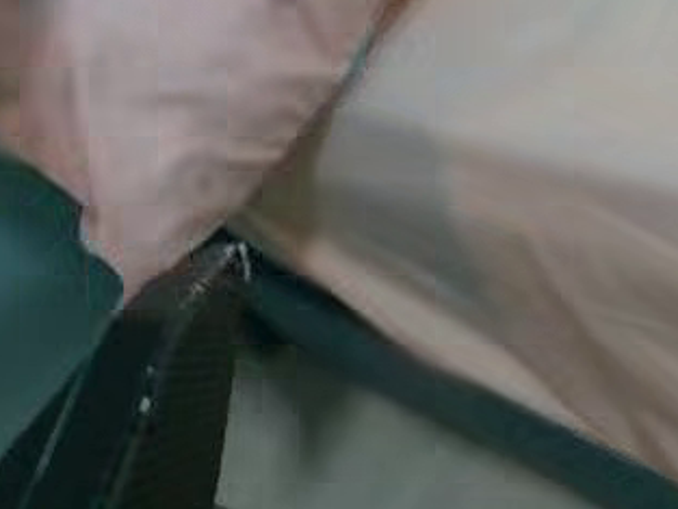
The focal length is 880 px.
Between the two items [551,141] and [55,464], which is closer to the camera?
[55,464]

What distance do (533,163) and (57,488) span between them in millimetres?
235

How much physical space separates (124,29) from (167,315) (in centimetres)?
22.9

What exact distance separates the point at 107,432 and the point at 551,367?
0.29 metres

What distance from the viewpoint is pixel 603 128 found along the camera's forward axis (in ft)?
0.87

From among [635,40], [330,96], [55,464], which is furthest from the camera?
[330,96]

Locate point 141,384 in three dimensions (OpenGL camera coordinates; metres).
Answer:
(-0.017, -0.011, -0.082)

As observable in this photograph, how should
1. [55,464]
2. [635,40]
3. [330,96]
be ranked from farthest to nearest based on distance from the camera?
[330,96] → [635,40] → [55,464]

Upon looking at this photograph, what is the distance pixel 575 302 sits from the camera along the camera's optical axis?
31.0 cm

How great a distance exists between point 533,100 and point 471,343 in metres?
0.14

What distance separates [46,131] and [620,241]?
19.7cm

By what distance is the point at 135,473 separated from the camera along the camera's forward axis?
7.7 centimetres

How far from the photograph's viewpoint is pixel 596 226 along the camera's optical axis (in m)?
0.28

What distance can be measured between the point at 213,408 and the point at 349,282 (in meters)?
0.33

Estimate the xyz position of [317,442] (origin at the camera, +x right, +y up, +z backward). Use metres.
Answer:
(-0.017, -0.164, -0.798)

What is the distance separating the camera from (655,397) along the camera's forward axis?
308mm

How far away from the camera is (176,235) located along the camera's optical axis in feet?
1.04

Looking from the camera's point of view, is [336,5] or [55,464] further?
[336,5]

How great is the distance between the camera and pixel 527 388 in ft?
1.24

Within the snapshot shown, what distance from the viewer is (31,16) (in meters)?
0.30

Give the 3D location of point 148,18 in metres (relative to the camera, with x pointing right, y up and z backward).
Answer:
(-0.064, 0.080, -0.298)

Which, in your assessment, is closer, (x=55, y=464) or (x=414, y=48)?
(x=55, y=464)

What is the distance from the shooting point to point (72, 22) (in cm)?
29.9
